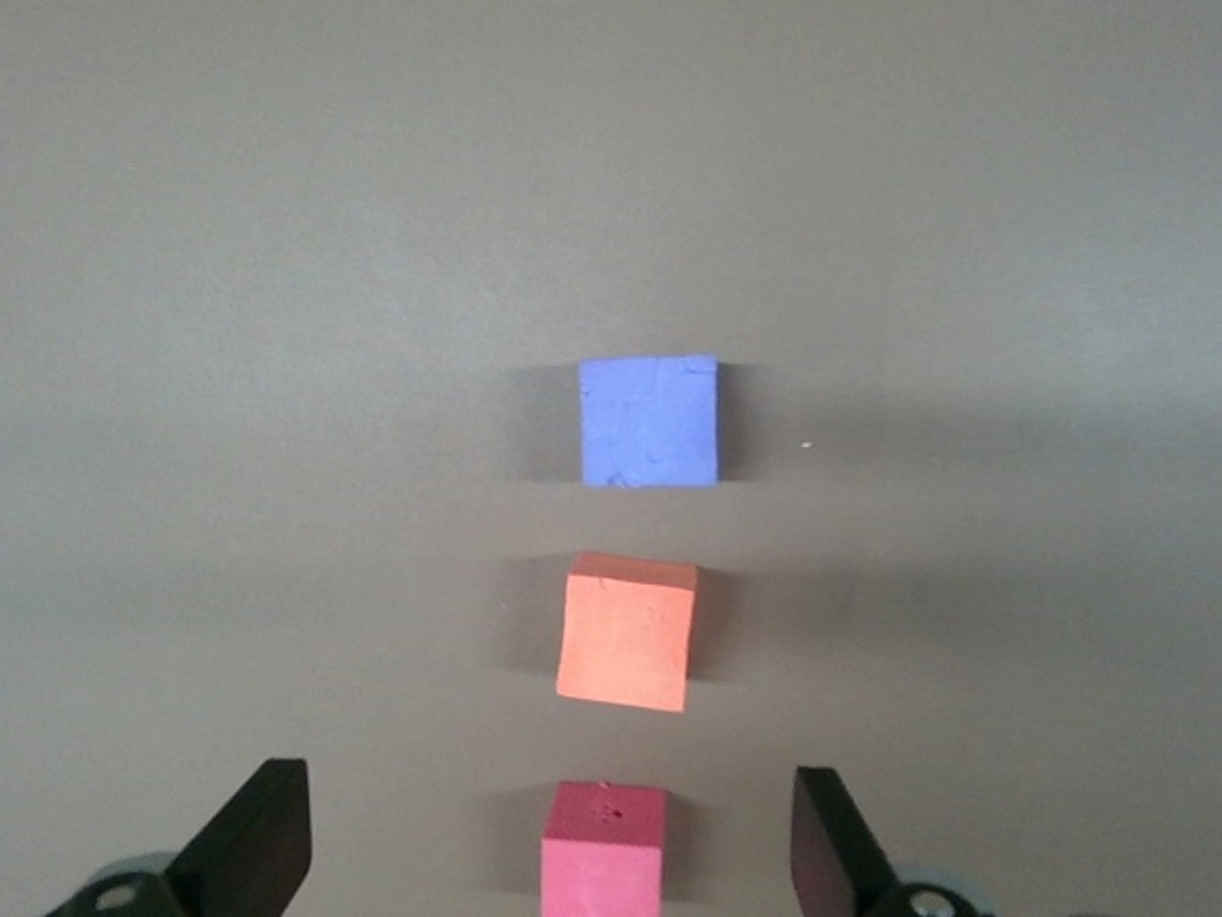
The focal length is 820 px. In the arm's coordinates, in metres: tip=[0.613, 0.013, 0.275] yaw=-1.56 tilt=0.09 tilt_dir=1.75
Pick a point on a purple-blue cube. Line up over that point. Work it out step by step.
Purple-blue cube: pixel (651, 420)
Spot straight below the gripper: (626, 585)
Offset right in the image ~ 0.013 m
Offset up in the image ~ 0.077 m
Image right, in the arm's axes = (cos(yaw), sin(yaw)) = (cos(-1.56), sin(-1.56)) = (0.011, -1.000)
Image up, in the arm's axes = (-sin(yaw), cos(yaw)) = (1.000, 0.011)
Move = offset right * image right + offset up * image up = 0.013 * (0.011, -1.000) + 0.077 * (1.000, 0.011) = (0.077, -0.012) m
Goal = tip + move = (0.613, 0.013) + (0.077, -0.012) = (0.690, 0.001) m
Length of the move = sqrt(0.077**2 + (-0.012)**2) = 0.078 m
Lined up before the move (within 0.02 m)? 0.078 >= 0.02, so no
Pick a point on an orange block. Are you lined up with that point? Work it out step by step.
Orange block: pixel (630, 632)
Spot straight below the gripper: (626, 585)
Offset right in the image ~ 0.002 m
Offset up in the image ~ -0.023 m
Image right, in the arm's axes = (cos(yaw), sin(yaw)) = (cos(-1.56), sin(-1.56)) = (0.011, -1.000)
Image up, in the arm's axes = (-sin(yaw), cos(yaw)) = (1.000, 0.011)
Move = offset right * image right + offset up * image up = 0.002 * (0.011, -1.000) + (-0.023) * (1.000, 0.011) = (-0.023, -0.002) m
Goal = tip + move = (0.613, 0.013) + (-0.023, -0.002) = (0.590, 0.011) m
Length of the move = sqrt((-0.023)**2 + (-0.002)**2) = 0.023 m
Lined up (within 0.02 m)? 0.023 >= 0.02, so no
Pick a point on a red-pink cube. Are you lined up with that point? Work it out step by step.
Red-pink cube: pixel (602, 894)
Spot straight below the gripper: (626, 585)
Offset right in the image ~ -0.015 m
Offset up in the image ~ -0.160 m
Image right, in the arm's axes = (cos(yaw), sin(yaw)) = (cos(-1.56), sin(-1.56)) = (0.011, -1.000)
Image up, in the arm's axes = (-sin(yaw), cos(yaw)) = (1.000, 0.011)
Move = offset right * image right + offset up * image up = -0.015 * (0.011, -1.000) + (-0.160) * (1.000, 0.011) = (-0.160, 0.013) m
Goal = tip + move = (0.613, 0.013) + (-0.160, 0.013) = (0.453, 0.026) m
Length of the move = sqrt((-0.160)**2 + 0.013**2) = 0.161 m
Lined up (within 0.02 m)? 0.161 >= 0.02, so no
